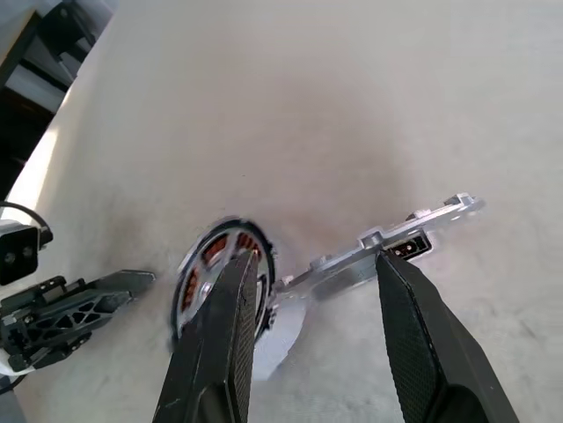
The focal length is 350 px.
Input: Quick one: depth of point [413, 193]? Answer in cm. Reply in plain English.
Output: Relative to the camera, point [413, 193] sits at a depth of 19.0 centimetres.
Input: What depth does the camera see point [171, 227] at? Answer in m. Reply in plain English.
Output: The camera sees point [171, 227] at a depth of 0.300 metres.
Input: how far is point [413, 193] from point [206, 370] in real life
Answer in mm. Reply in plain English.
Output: The direct distance between point [206, 370] and point [413, 193] works out to 160 millimetres.
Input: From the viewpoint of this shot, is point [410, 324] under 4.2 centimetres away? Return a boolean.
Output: False
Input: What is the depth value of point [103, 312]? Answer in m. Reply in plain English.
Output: The z-distance from the camera to point [103, 312] is 0.247 metres.
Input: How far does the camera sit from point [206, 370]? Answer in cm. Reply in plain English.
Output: Point [206, 370] has a depth from the camera of 6.2 centimetres.
